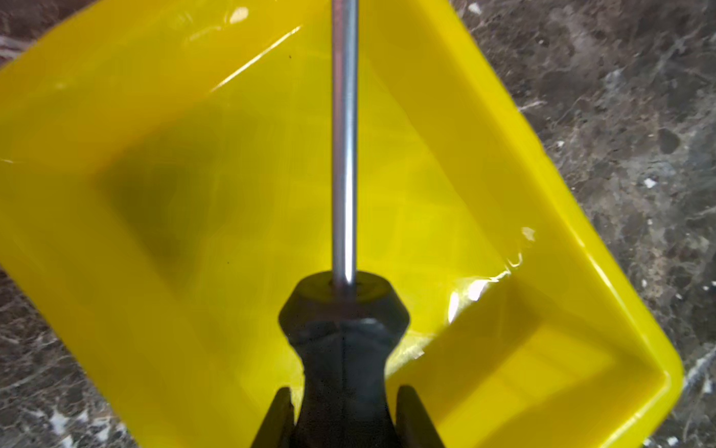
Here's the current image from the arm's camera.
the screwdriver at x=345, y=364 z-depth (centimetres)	7.3
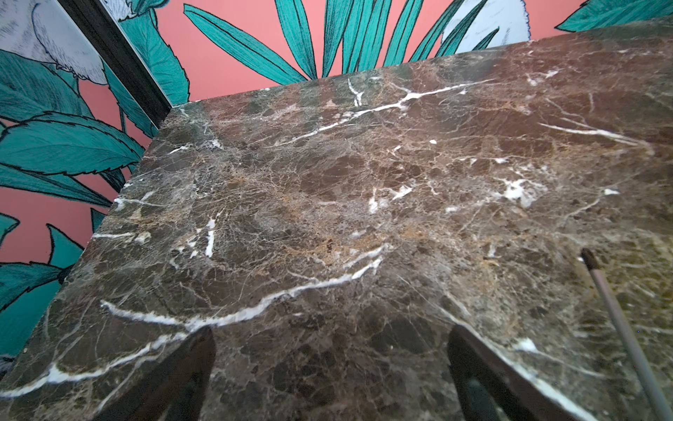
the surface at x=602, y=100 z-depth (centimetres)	24.1
